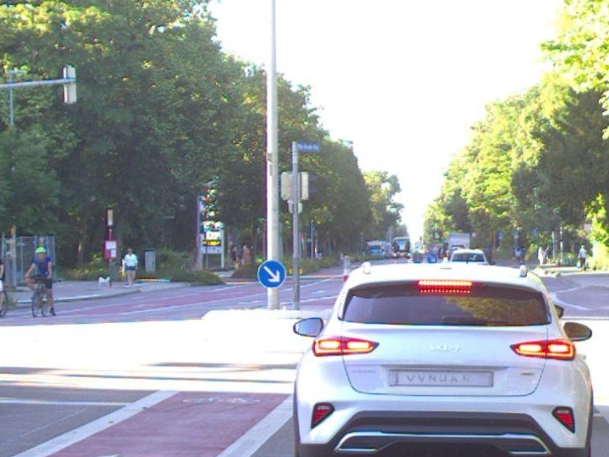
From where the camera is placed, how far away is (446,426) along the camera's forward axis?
55.2ft

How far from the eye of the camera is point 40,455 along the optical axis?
2160 centimetres

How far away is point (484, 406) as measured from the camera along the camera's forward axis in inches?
663

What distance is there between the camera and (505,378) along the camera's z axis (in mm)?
16911
